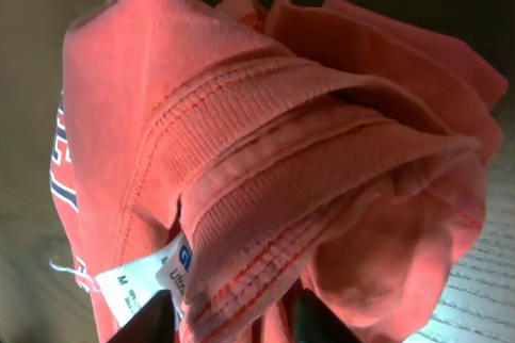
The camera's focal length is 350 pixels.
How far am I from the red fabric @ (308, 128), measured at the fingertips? 5.4 cm from the fingertips.
